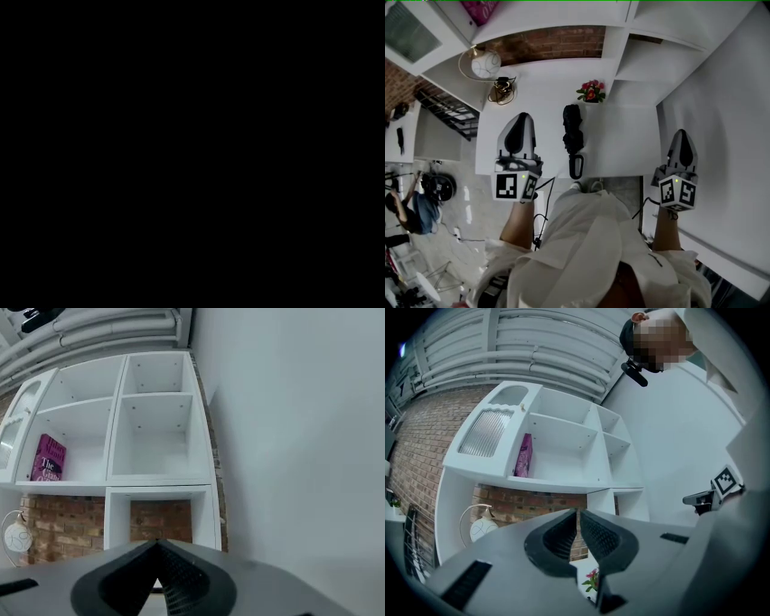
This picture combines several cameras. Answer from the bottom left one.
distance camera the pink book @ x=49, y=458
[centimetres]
It's about 40.8 centimetres away.

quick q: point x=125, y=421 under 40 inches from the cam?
Yep

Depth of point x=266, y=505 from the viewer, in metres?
About 0.400 metres.

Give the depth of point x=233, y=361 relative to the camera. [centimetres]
It's roughly 54.4 centimetres from the lens.

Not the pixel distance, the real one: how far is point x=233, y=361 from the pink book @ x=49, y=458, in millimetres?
~937 millimetres

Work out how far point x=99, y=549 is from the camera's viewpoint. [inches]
19.0 inches.

